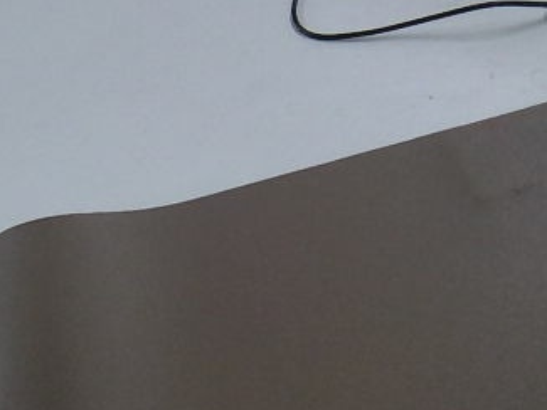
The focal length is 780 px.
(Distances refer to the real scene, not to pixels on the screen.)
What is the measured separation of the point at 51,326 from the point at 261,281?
7.6 centimetres

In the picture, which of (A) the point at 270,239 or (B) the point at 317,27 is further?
(B) the point at 317,27

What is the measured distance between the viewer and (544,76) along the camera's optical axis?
0.445 m

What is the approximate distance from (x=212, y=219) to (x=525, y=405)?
12.4 cm

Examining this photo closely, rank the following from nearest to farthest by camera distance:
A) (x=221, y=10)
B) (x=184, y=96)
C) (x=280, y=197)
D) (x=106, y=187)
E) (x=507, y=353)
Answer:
1. (x=507, y=353)
2. (x=280, y=197)
3. (x=106, y=187)
4. (x=184, y=96)
5. (x=221, y=10)

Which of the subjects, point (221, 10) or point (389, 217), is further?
point (221, 10)

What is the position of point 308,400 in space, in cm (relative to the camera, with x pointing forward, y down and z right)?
(23.5, 6.0, 1.1)

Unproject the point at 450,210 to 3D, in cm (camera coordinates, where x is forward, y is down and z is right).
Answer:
(27.0, 0.2, 6.0)

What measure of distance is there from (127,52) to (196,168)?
123mm

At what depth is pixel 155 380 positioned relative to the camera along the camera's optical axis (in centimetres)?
24.8

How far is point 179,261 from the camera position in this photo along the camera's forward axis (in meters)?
0.276

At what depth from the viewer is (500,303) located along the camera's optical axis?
0.244 m

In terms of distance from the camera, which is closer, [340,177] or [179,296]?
[179,296]

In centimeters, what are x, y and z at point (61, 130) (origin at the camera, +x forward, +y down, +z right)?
(49.0, -4.7, -13.3)

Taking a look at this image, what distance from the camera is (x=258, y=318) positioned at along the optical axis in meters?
0.256

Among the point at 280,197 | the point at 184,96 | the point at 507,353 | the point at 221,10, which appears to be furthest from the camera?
the point at 221,10

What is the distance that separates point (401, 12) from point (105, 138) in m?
0.198

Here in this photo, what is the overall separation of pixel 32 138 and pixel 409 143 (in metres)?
0.283

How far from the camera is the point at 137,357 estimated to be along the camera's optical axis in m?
0.254

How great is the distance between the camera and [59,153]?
477mm

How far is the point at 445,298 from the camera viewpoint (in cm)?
24.9

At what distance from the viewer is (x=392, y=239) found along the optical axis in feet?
0.873

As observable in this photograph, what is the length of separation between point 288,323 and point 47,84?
12.98 inches
